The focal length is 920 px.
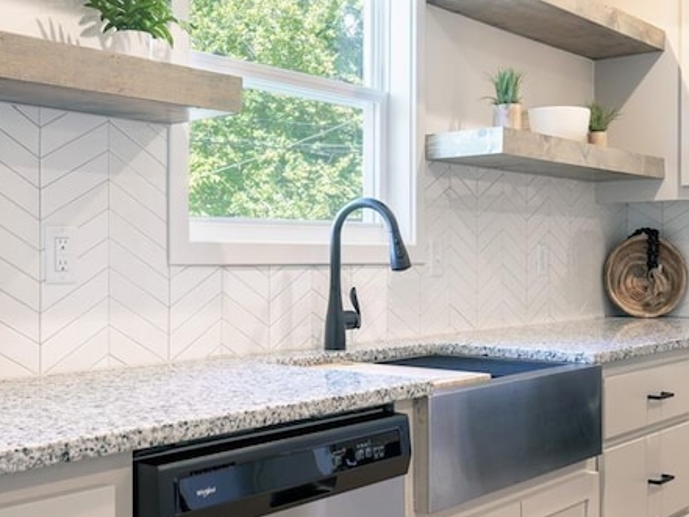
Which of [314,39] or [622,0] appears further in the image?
[622,0]

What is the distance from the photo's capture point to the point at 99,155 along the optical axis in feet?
6.53

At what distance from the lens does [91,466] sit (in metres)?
1.27

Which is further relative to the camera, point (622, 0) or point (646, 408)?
point (622, 0)

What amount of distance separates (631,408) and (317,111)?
122 centimetres

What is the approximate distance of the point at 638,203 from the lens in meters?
3.88

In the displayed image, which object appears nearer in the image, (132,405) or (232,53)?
(132,405)

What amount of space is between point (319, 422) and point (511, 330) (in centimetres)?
158

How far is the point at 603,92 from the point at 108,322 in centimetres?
246

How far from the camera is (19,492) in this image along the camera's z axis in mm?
1180

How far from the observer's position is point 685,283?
3688mm

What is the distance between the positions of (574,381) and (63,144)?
4.30 ft

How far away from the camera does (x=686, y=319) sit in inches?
142

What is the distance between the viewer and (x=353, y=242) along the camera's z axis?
8.99 ft

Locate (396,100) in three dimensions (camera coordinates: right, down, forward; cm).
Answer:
(16, -49, 285)

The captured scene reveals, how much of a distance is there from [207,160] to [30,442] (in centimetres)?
128

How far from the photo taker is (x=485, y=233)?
3.13 m

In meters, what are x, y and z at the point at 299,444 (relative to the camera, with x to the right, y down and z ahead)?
(-0.08, 0.31, 1.52)

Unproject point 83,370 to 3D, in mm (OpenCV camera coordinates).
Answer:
(-556, 240, 1939)

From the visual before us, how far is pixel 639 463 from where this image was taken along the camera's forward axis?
8.34ft

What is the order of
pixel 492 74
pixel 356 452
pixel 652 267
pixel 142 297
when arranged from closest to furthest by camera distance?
pixel 356 452 → pixel 142 297 → pixel 492 74 → pixel 652 267

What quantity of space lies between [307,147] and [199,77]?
83 centimetres

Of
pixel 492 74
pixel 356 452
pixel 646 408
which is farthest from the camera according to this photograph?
pixel 492 74
